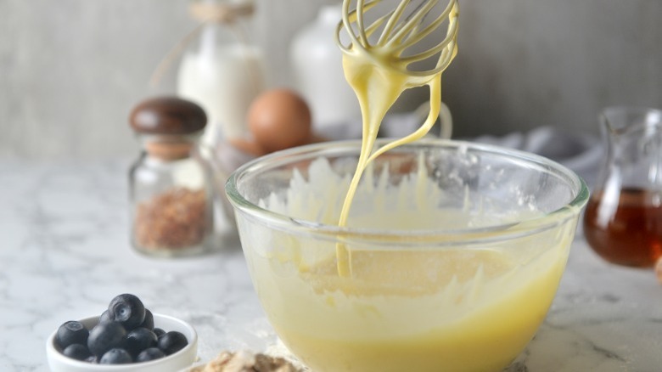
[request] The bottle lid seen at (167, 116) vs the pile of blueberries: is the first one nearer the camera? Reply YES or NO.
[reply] NO
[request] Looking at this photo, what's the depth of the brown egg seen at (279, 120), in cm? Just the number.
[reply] 92.0
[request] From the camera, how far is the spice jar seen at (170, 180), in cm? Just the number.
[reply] 85.3
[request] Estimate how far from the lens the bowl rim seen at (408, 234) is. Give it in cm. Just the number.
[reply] 60.8
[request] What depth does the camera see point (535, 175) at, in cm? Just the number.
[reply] 71.5
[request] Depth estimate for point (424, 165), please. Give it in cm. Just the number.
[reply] 75.9
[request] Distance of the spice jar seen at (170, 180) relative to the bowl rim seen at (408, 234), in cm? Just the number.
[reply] 28.7
